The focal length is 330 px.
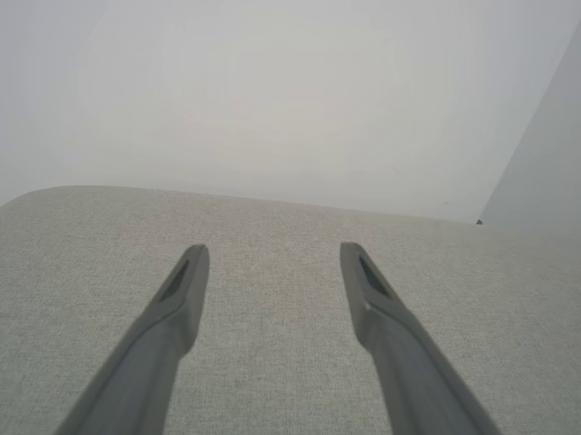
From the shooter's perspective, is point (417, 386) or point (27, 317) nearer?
point (417, 386)

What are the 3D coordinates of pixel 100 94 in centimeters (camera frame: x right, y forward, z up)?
(-34.8, 56.1, 22.7)

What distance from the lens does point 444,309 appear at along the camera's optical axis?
33.5cm

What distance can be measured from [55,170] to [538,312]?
81.7cm

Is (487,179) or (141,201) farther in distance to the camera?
(487,179)

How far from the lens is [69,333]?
0.25 metres

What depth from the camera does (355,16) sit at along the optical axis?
538 millimetres

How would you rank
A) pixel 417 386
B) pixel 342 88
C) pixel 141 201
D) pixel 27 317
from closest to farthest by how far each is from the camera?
pixel 417 386 < pixel 27 317 < pixel 141 201 < pixel 342 88

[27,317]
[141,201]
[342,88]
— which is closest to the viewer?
[27,317]

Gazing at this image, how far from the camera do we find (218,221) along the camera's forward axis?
0.42 m

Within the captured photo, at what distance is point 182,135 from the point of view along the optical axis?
62.0 cm

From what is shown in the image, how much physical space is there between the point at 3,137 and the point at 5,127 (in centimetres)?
2.2

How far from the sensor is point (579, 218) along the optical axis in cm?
63.6

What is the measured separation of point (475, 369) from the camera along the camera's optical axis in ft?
0.93

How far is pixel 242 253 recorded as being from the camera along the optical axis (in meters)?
0.36

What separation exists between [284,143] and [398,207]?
308mm

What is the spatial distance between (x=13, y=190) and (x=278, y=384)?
715 mm

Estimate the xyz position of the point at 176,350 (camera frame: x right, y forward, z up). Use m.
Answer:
(-0.026, 0.075, -0.030)

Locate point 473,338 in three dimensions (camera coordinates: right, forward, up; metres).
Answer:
(0.168, 0.310, -0.111)

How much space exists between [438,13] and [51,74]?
2.273 ft

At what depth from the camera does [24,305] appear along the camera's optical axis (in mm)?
270

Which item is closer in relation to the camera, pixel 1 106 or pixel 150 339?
pixel 150 339

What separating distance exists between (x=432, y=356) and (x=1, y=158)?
821 millimetres
